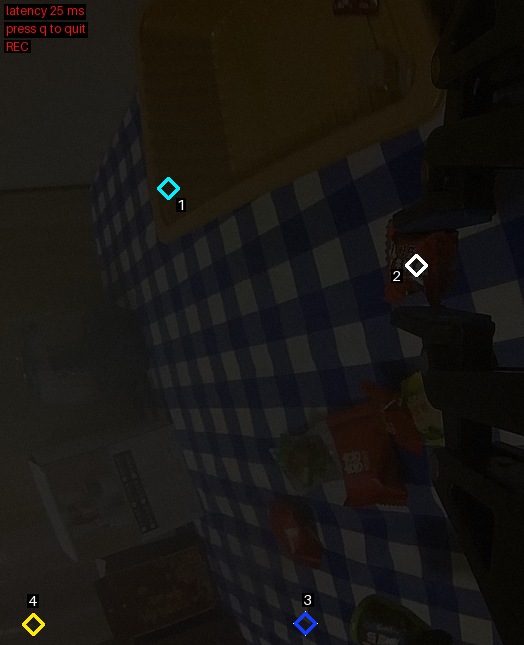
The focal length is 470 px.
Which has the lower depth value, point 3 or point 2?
point 2
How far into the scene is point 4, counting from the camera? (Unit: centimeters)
119.1 cm
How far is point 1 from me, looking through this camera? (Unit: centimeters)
36.1 cm
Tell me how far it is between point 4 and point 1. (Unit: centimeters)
153.0 cm
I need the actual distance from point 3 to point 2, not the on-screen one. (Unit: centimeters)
46.1 cm
